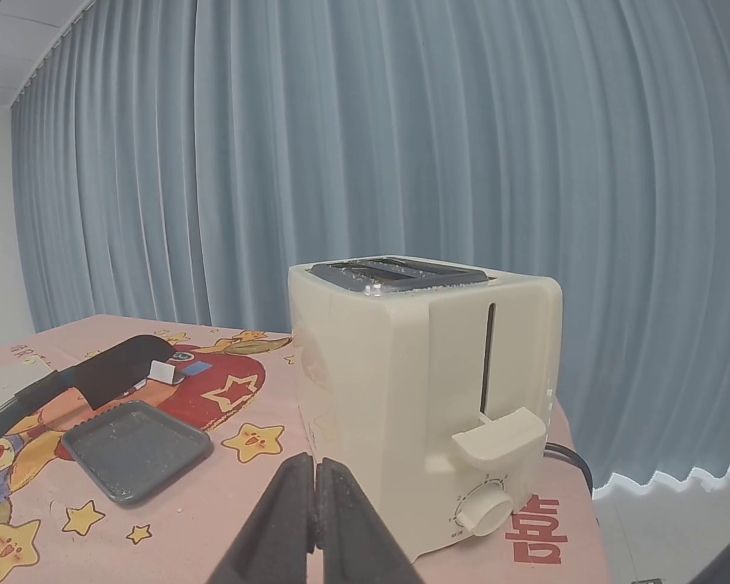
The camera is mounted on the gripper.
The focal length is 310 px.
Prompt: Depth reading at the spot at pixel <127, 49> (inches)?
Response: 43.9 inches

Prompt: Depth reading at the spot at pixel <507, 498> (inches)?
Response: 5.6 inches

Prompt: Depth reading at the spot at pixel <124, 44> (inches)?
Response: 43.7 inches

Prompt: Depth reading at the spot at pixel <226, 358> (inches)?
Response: 18.2 inches

